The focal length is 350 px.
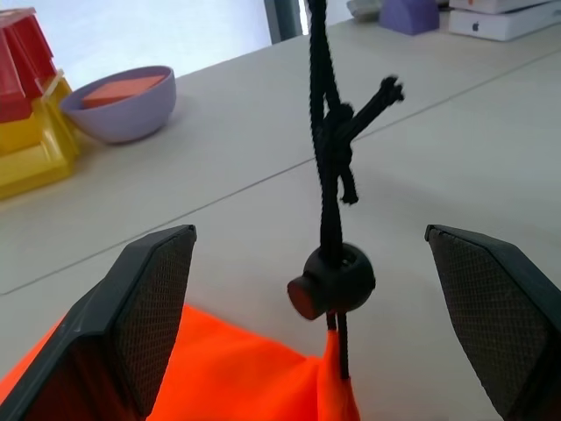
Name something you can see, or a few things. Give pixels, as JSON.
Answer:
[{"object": "black cord", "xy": [326, 149]}]

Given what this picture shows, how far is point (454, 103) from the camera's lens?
343 mm

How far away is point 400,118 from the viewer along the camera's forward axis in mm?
335

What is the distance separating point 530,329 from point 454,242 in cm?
3.0

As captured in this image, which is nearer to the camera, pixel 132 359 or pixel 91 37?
pixel 132 359

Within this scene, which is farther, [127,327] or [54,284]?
[54,284]

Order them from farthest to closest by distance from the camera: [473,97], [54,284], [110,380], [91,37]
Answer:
[91,37] > [473,97] > [54,284] > [110,380]

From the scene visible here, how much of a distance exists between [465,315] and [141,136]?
0.39 meters

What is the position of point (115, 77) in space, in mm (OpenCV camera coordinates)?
(-210, -172, 441)

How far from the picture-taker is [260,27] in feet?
3.12

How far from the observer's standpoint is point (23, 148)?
1.105ft

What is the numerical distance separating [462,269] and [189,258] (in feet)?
0.23

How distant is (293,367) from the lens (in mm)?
148

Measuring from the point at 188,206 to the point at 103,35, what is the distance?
72.2 centimetres

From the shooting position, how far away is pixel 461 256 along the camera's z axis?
84 millimetres

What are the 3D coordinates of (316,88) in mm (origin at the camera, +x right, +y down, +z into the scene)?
(11, -36, 102)

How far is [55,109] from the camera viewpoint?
1.209 ft

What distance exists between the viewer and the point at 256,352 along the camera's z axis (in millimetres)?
157
